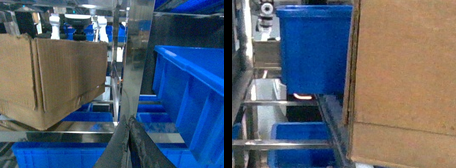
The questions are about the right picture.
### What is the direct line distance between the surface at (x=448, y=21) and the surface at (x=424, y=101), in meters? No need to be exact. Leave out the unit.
0.08

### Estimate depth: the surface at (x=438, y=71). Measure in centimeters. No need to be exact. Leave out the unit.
37

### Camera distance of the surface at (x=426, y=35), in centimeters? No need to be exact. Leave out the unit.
36

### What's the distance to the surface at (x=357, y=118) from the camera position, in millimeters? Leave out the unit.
401

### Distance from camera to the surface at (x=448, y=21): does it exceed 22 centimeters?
Yes.

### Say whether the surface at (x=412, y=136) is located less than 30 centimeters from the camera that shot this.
No.

